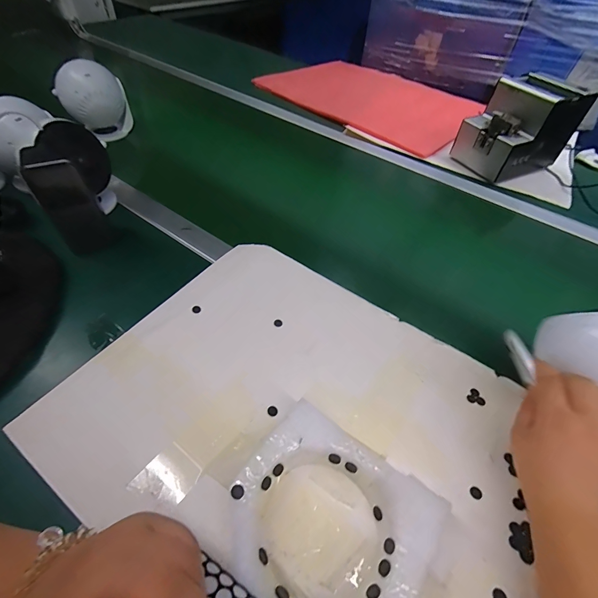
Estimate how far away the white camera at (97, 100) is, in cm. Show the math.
Endpoints: (60, 66), (131, 130)
True size ≈ 18.0 cm
Apparent size = √((131 − 60)² + (130 − 66)²) = 96 px
Focal length ≈ 330 px
Depth = focal length × true size / apparent size = 330 × 18.0 / 96 = 61.9 cm
